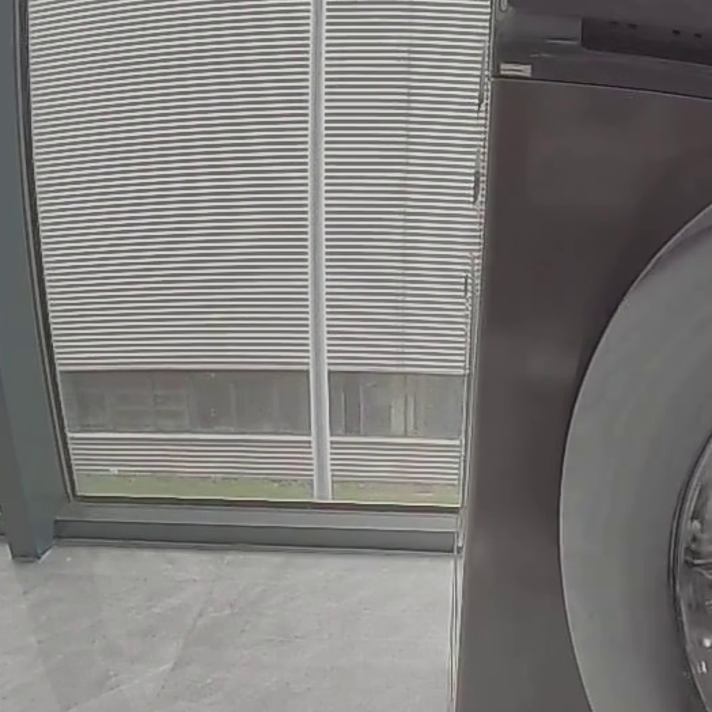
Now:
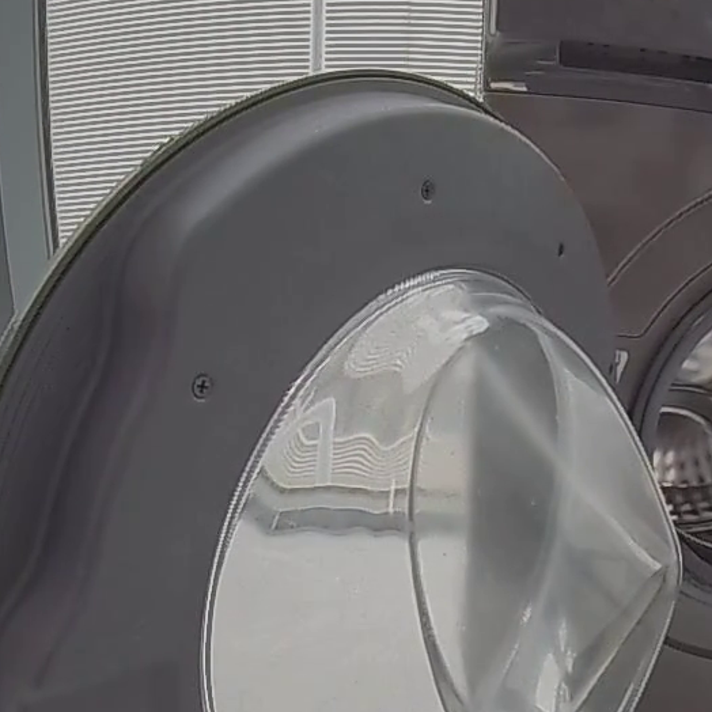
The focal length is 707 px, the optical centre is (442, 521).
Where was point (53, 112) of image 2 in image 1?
[37, 110]
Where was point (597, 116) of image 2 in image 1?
[624, 107]
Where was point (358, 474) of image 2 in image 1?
moved
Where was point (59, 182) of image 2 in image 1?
[41, 181]
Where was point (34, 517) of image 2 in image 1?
moved
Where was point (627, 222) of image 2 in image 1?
[657, 231]
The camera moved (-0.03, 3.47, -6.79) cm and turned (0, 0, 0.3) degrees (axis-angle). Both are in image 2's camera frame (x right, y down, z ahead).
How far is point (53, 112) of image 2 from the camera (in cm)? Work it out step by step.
In image 1: (37, 110)
Lens distortion: too large to triangulate
Depth by eye ≈ 107.9 cm
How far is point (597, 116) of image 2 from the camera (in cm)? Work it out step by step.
In image 1: (624, 107)
Lens distortion: too large to triangulate
Depth by eye ≈ 45.0 cm
